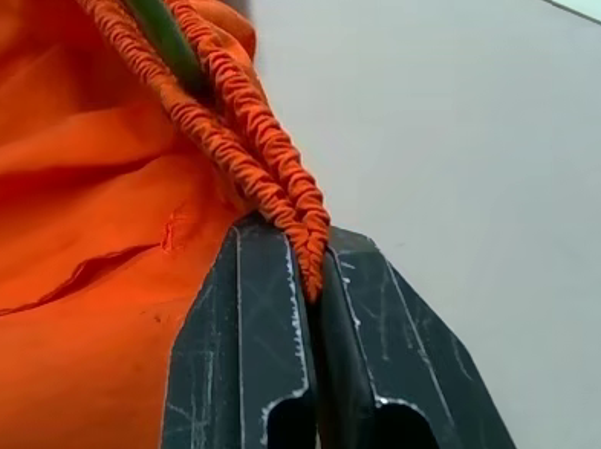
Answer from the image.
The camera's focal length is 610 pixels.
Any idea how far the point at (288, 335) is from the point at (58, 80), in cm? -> Roughly 16 centimeters
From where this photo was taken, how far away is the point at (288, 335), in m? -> Roughly 0.06 meters
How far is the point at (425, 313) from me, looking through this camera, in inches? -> Roughly 3 inches
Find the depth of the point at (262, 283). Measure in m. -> Roughly 0.07 meters
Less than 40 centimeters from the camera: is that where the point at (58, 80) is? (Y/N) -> Y
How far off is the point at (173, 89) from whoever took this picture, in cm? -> Roughly 10 centimeters
